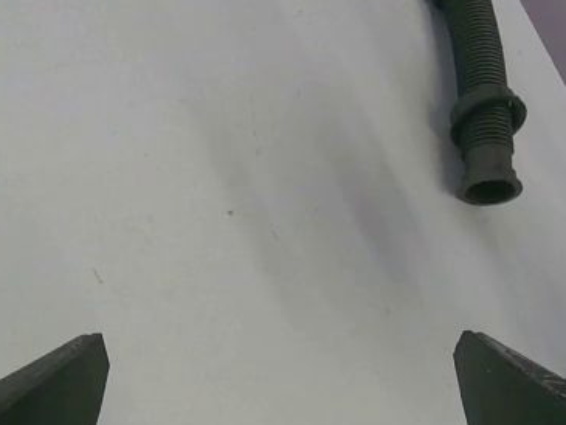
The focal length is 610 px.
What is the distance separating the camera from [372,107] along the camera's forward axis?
536 mm

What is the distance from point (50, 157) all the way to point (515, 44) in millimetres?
553

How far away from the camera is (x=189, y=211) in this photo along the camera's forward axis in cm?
40.1

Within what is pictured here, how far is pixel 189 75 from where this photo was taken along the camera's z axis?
0.443m

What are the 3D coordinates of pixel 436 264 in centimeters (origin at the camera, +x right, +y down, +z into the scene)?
(12.9, 4.4, 50.4)

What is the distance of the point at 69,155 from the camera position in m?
0.369

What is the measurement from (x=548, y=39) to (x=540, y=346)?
0.458 metres

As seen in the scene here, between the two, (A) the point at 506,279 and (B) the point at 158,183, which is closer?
(B) the point at 158,183

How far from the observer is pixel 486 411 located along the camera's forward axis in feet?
0.413

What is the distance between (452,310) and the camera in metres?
0.492

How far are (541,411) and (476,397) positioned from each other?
0.110 feet

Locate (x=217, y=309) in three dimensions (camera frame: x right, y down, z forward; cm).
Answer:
(-4.1, 6.2, 38.3)

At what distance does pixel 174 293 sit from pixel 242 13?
0.799ft

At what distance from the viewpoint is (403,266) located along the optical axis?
1.587ft

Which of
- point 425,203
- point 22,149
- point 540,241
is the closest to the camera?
point 22,149

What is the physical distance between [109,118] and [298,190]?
0.473ft

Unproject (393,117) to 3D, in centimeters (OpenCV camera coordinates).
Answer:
(9.8, -8.3, 54.5)

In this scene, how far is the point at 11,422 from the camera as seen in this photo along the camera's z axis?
96 millimetres

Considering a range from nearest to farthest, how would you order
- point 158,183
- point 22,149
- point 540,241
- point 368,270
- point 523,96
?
point 22,149 → point 158,183 → point 368,270 → point 540,241 → point 523,96

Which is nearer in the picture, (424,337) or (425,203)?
(424,337)

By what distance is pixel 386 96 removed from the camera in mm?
550

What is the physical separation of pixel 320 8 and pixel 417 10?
132 millimetres

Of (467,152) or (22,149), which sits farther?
(467,152)
